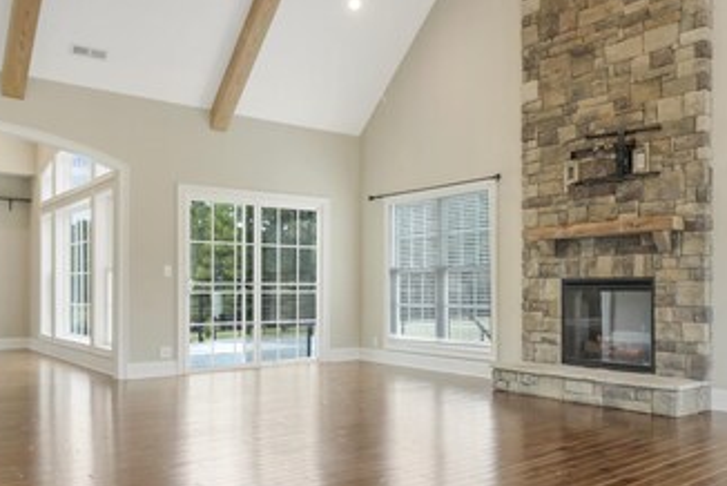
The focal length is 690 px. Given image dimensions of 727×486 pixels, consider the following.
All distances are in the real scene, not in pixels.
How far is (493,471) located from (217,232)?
589 cm

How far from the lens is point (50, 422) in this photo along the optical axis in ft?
18.4

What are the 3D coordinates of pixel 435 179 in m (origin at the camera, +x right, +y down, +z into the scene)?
(0.94, -0.78, 8.65)

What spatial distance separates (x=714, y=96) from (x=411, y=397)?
12.4 ft

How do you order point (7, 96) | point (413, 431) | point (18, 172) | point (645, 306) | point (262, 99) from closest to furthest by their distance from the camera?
point (413, 431) < point (645, 306) < point (7, 96) < point (262, 99) < point (18, 172)

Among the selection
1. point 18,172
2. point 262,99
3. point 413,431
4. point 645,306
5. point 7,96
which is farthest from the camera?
point 18,172

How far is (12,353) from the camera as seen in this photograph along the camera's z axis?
450 inches

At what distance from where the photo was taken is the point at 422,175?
891 centimetres

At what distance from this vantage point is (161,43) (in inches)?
317

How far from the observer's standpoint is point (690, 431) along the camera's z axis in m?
4.72

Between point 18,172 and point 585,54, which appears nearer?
point 585,54

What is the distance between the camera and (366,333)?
978 centimetres

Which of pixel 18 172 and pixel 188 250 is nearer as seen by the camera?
pixel 188 250

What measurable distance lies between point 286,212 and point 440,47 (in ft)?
9.66

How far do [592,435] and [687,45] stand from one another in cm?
348

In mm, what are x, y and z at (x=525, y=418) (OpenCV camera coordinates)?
(1312, 1412, 5360)

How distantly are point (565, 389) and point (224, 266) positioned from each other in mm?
4682

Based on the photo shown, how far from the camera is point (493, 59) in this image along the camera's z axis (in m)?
7.94

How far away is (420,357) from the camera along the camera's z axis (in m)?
8.74

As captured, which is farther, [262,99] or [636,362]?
[262,99]

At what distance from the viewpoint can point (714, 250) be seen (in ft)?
18.5

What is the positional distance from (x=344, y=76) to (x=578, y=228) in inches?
162

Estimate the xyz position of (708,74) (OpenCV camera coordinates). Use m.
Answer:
(2.95, -1.43, 5.73)
